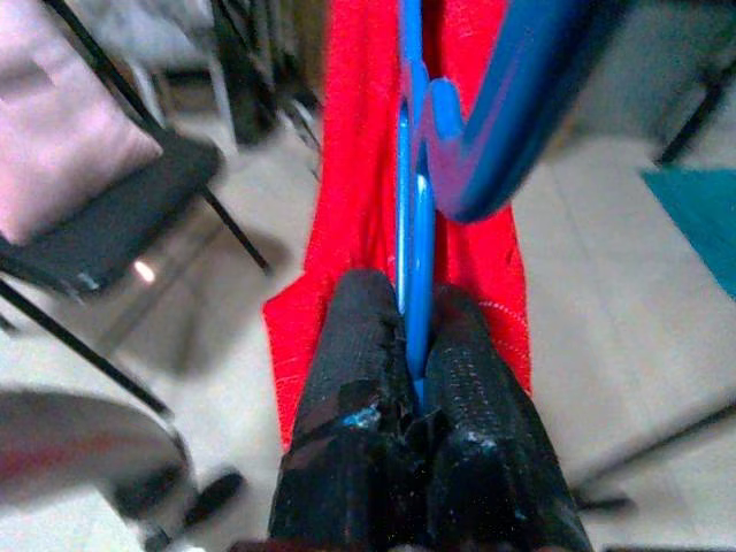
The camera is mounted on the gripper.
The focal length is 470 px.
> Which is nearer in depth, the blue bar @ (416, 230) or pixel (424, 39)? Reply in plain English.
Depth-wise, of the blue bar @ (416, 230) and pixel (424, 39), the nearer is the blue bar @ (416, 230).
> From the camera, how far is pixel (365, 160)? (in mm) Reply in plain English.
From the lens, pixel (365, 160) is about 120 millimeters away.
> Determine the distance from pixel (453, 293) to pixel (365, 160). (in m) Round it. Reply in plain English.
A string stretched from pixel (453, 293) to pixel (365, 160) would measure 0.05 meters.
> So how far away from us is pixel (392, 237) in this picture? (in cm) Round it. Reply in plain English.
The distance between the lens and pixel (392, 237) is 11 centimeters.
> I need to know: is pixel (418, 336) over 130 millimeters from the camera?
no
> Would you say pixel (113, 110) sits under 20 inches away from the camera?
no
